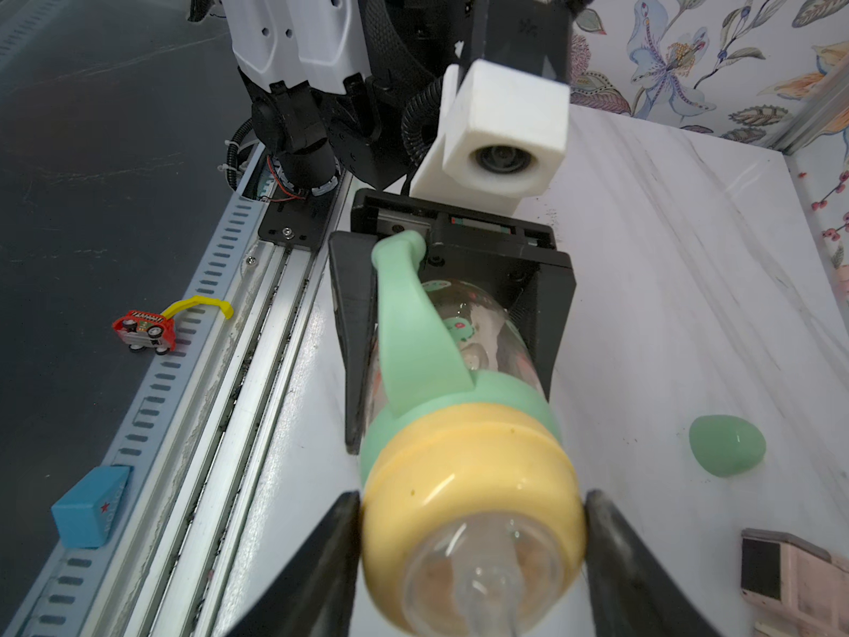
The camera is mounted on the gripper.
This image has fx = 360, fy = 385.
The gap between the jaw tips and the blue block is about 354 mm.
